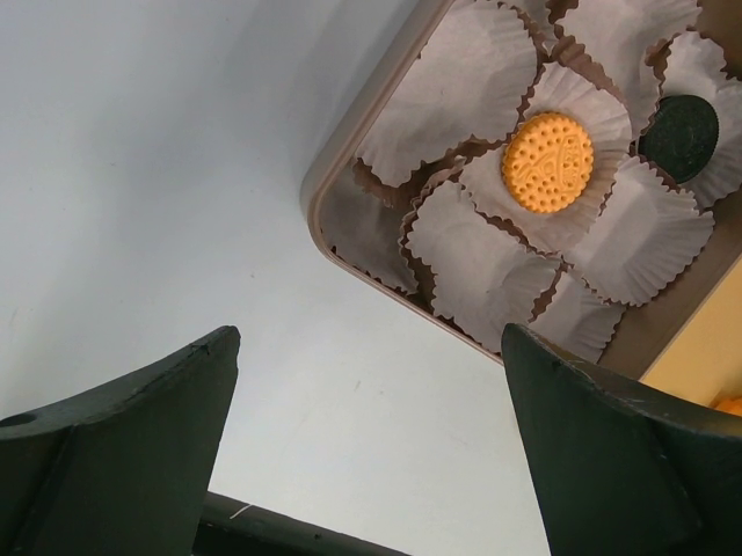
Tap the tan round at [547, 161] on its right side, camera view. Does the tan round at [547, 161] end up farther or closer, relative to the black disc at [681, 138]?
farther
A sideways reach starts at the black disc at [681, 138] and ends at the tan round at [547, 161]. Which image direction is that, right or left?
left
